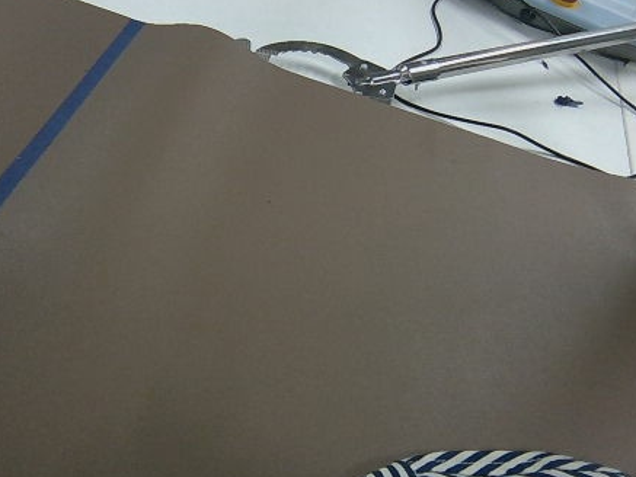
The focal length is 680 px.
The distance from the camera to the surface at <511, 6> is 76 centimetres.
Along the camera's viewing axis, the surface at <204, 256> is 32 centimetres out.
Out of the surface at <182, 224> and the surface at <160, 365>, the one further from the camera is the surface at <182, 224>.
Between the surface at <197, 194> and the surface at <591, 57>, the nearer to the camera turns out to be the surface at <197, 194>.
In camera coordinates, the surface at <188, 87> has a depth of 39 centimetres.
